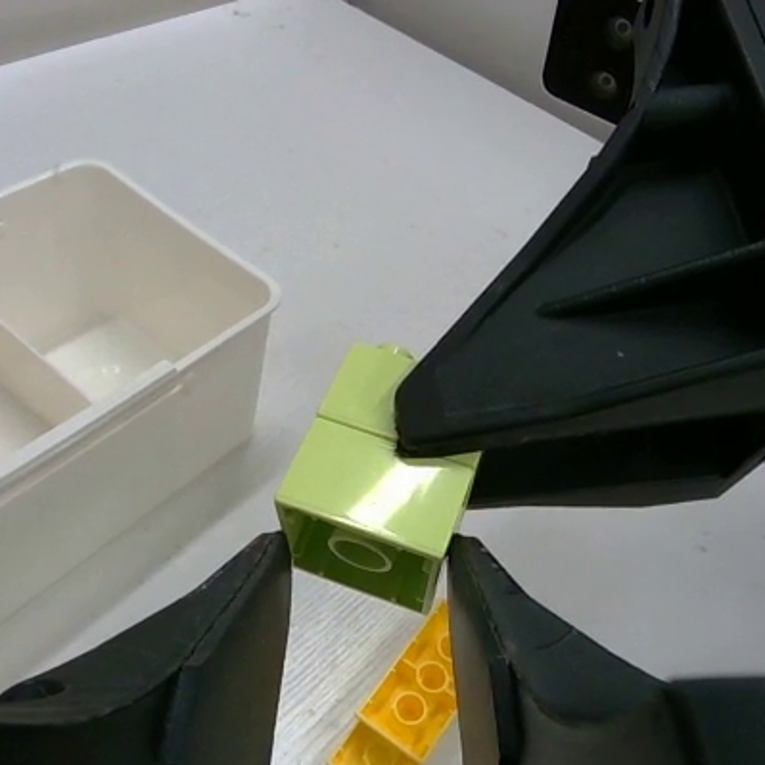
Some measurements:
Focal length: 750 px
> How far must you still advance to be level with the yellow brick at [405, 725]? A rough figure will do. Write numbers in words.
Two centimetres
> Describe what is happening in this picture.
Black gripper parts are around a light green toy brick piece above a pale tabletop, with a white divided container and yellow-orange bricks nearby.
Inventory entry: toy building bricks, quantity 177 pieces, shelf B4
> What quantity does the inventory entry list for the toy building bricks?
177 pieces
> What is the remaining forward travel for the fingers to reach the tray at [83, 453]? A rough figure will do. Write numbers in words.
Ten centimetres
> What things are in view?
Green toy bricks, yellow-orange toy bricks, a white divided container, black gripper parts, a pale tabletop
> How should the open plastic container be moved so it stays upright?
Grip it by the sides and keep it level
